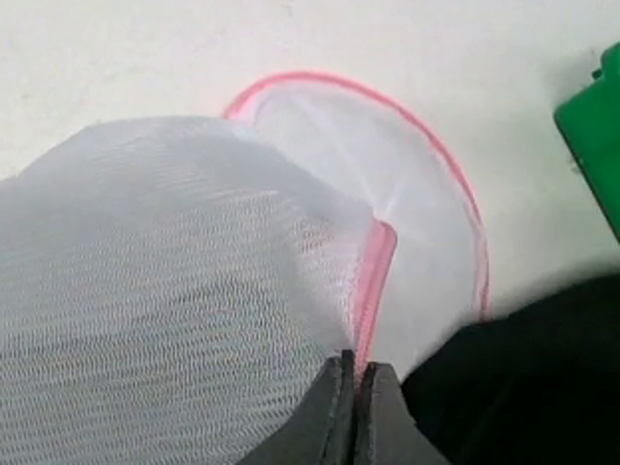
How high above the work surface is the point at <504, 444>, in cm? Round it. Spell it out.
Fourteen centimetres.

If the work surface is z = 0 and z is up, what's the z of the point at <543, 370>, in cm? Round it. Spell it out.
Fifteen centimetres.

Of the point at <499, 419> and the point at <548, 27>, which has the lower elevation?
The point at <548, 27>.

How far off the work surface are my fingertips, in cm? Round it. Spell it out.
Fifteen centimetres.

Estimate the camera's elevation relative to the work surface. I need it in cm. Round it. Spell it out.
Twenty-seven centimetres.

